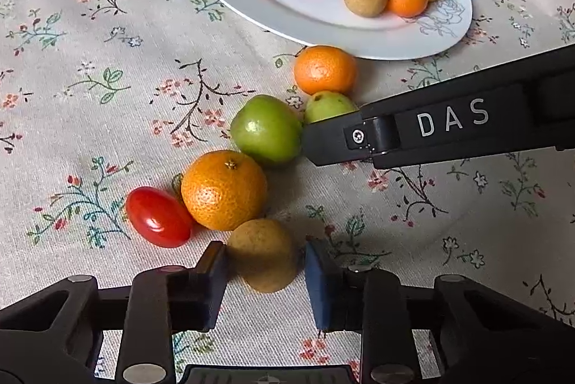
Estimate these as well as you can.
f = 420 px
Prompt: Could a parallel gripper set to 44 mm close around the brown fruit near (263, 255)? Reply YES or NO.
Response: YES

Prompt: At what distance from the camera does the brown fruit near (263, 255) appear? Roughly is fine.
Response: 15 cm

